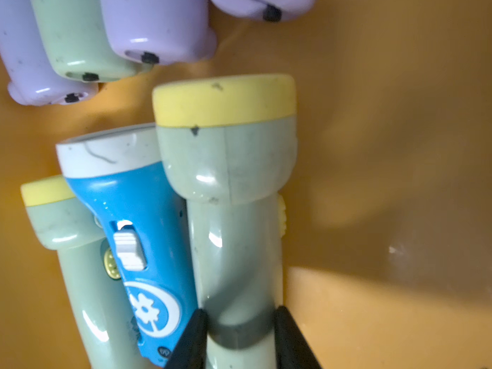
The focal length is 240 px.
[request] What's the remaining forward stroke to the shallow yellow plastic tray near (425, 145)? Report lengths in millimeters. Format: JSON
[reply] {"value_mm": 17}
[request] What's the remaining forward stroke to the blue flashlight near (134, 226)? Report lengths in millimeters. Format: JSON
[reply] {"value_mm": 10}
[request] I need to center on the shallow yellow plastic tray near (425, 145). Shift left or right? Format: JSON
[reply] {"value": "right"}
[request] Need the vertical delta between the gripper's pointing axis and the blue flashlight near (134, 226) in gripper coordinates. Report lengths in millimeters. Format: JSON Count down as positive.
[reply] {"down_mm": -33}
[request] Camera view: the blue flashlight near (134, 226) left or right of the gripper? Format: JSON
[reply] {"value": "left"}
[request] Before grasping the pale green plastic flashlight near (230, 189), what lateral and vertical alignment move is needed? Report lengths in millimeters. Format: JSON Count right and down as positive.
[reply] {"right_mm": -2, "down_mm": -56}
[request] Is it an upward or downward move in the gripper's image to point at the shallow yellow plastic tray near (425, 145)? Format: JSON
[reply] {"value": "up"}
